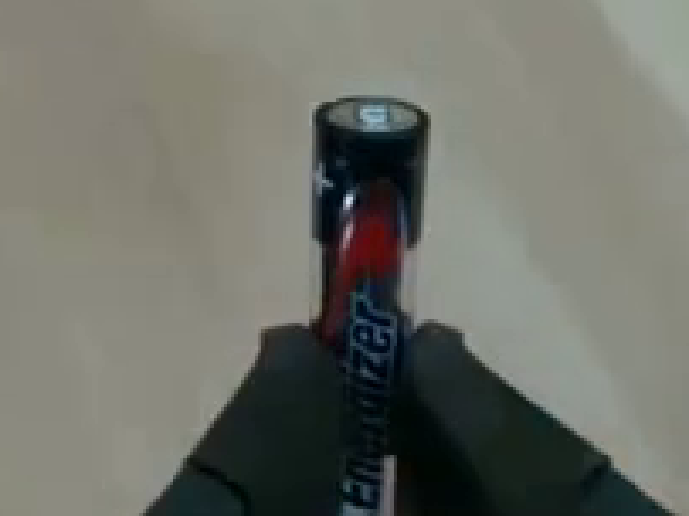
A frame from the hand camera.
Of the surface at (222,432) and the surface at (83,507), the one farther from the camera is the surface at (83,507).
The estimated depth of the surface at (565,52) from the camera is 0.25 metres.
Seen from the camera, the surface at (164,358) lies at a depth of 0.24 metres.
